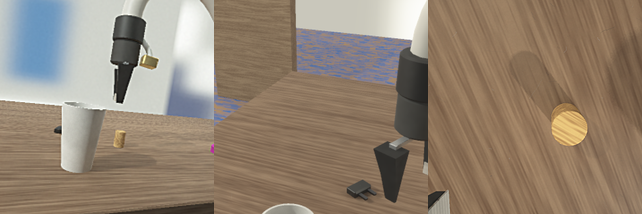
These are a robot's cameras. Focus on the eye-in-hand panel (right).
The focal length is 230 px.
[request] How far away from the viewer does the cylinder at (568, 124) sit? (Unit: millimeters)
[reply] 163 mm from the camera.
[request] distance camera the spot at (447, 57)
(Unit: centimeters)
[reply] 20.0 cm, roughly.
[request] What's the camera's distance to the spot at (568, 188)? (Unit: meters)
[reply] It's roughly 0.212 m from the lens.
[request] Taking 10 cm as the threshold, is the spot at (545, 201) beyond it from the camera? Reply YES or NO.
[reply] YES
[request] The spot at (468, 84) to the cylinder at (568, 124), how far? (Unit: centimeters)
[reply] About 9.3 cm apart.
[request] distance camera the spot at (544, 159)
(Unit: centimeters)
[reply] 20.9 cm.
